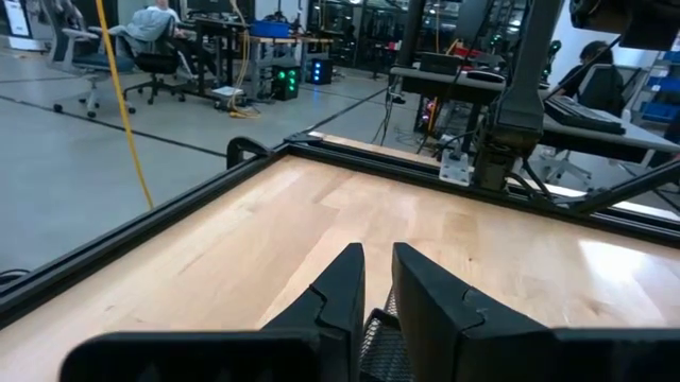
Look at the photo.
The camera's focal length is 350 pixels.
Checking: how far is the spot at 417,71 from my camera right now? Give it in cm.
It's 101.1 centimeters away.
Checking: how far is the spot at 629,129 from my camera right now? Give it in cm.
It's 94.7 centimeters away.
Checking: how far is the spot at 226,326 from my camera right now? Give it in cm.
It's 26.8 centimeters away.
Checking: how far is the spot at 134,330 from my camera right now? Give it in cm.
It's 25.0 centimeters away.
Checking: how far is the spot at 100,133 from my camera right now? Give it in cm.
It's 279.2 centimeters away.
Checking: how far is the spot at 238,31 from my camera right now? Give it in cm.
It's 398.1 centimeters away.
